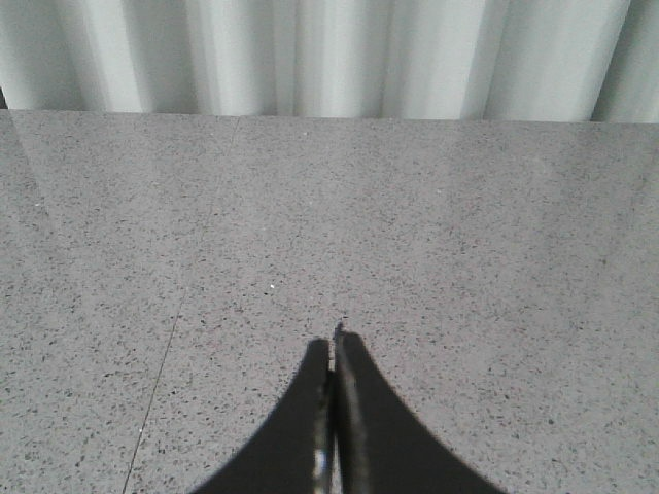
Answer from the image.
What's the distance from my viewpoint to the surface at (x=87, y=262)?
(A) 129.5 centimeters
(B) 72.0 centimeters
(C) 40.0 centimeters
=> C
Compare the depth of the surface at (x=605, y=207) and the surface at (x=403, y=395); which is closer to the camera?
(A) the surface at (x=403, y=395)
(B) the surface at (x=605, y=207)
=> A
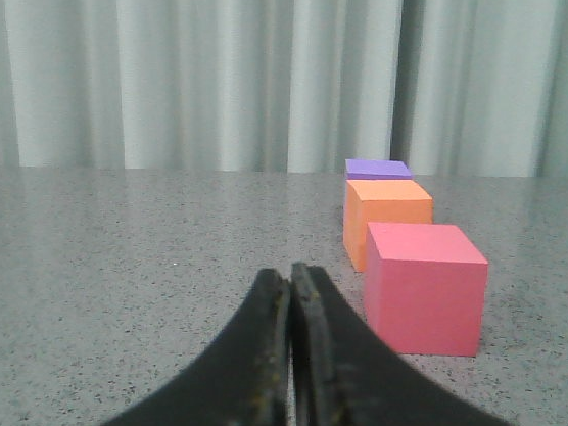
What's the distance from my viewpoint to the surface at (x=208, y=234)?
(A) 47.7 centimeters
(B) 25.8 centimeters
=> A
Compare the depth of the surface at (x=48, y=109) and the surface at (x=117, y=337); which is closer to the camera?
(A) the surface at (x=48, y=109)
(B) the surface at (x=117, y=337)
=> B
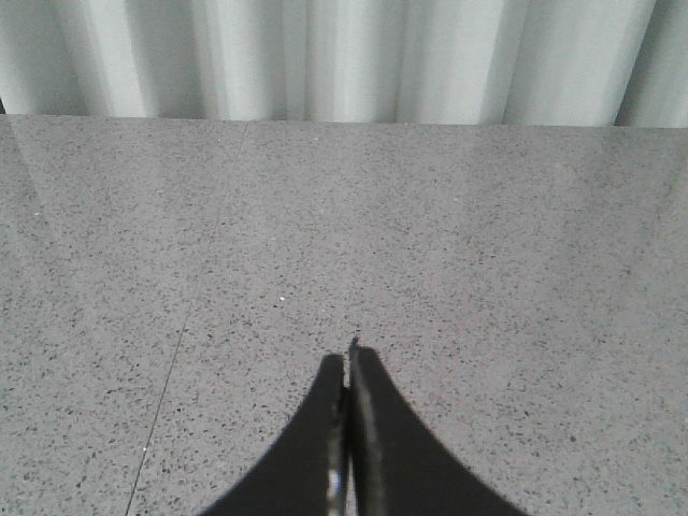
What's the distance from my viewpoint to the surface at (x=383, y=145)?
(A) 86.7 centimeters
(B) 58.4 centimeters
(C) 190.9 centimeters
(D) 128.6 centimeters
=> B
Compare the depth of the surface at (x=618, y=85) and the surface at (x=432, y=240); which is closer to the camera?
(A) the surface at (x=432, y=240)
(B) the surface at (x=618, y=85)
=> A
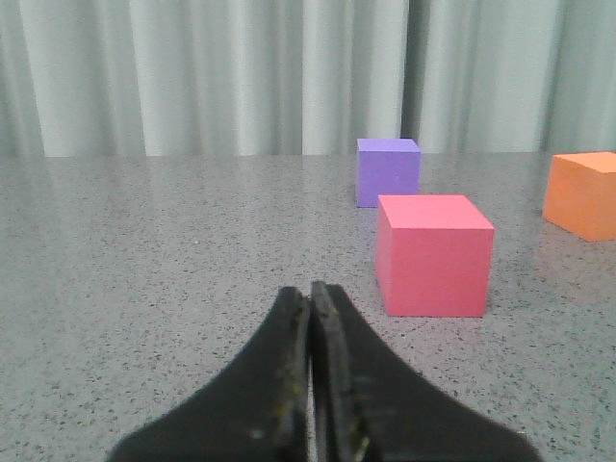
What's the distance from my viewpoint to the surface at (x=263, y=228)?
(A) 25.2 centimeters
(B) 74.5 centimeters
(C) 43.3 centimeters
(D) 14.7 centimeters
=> C
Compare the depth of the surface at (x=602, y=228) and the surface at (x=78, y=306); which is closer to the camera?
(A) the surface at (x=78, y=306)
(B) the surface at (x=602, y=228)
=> A
